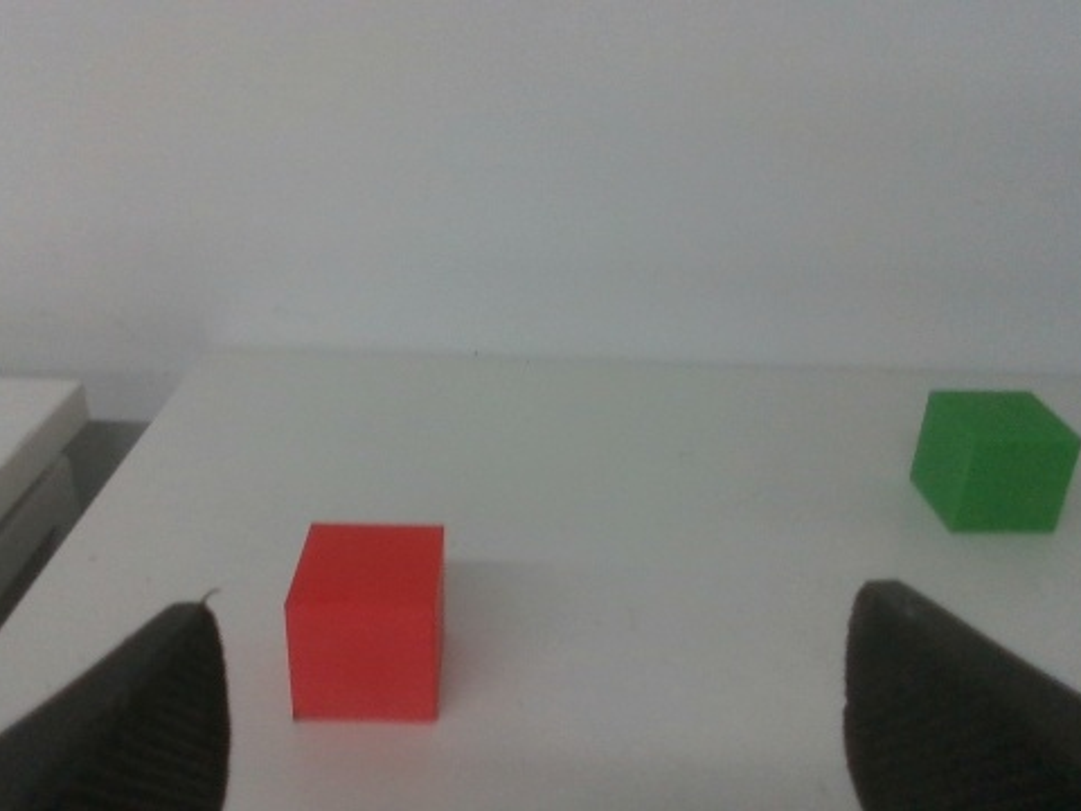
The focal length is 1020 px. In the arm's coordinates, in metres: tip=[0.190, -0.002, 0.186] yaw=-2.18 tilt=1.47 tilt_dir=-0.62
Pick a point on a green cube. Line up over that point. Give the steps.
Green cube: pixel (994, 458)
Where the gripper would land: below the picture
Offset right in the picture ≈ 0.226 m
Offset up in the picture ≈ 0.303 m
Picture right, in the arm's axes = (cos(yaw), sin(yaw)) = (cos(-2.18), sin(-2.18)) = (-0.572, -0.820)
Picture up, in the arm's axes = (-sin(yaw), cos(yaw)) = (0.820, -0.572)
Move = offset right · picture right + offset up · picture up = 0.226 · (-0.572, -0.820) + 0.303 · (0.820, -0.572) = (0.119, -0.359) m
New position = tip + move = (0.190, -0.002) + (0.119, -0.359) = (0.309, -0.361) m
Length of the move = √(0.119² + (-0.359)²) = 0.378 m
Lined up already (within 0.02 m)? 0.378 ≥ 0.02, so no
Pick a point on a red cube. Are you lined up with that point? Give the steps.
Red cube: pixel (363, 598)
Where the gripper would land: below the picture
Offset right in the picture ≈ -0.045 m
Offset up in the picture ≈ 0.180 m
Picture right, in the arm's axes = (cos(yaw), sin(yaw)) = (cos(-2.18), sin(-2.18)) = (-0.572, -0.820)
Picture up, in the arm's axes = (-sin(yaw), cos(yaw)) = (0.820, -0.572)
Move = offset right · picture right + offset up · picture up = -0.045 · (-0.572, -0.820) + 0.180 · (0.820, -0.572) = (0.173, -0.066) m
New position = tip + move = (0.190, -0.002) + (0.173, -0.066) = (0.363, -0.068) m
Length of the move = √(0.173² + (-0.066)²) = 0.185 m
Lined up (within 0.02 m)? 0.185 ≥ 0.02, so no
